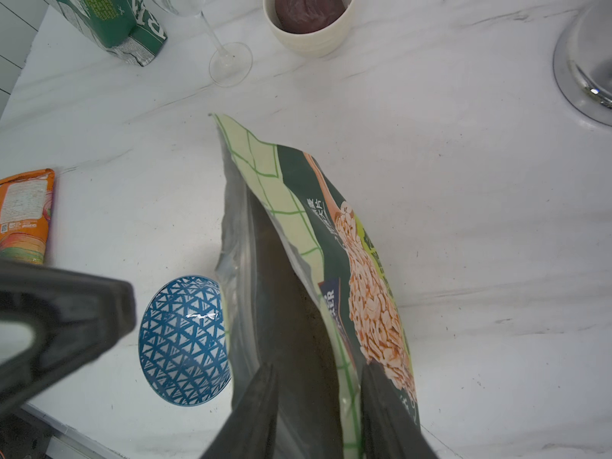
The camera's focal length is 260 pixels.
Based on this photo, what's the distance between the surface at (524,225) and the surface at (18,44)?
85.6 centimeters.
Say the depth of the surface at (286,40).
31.2 centimeters.
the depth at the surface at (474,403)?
24.6 centimeters.
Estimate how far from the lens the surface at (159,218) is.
36.8 centimeters.
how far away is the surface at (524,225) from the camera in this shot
26.2 centimeters.
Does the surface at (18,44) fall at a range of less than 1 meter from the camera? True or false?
True.
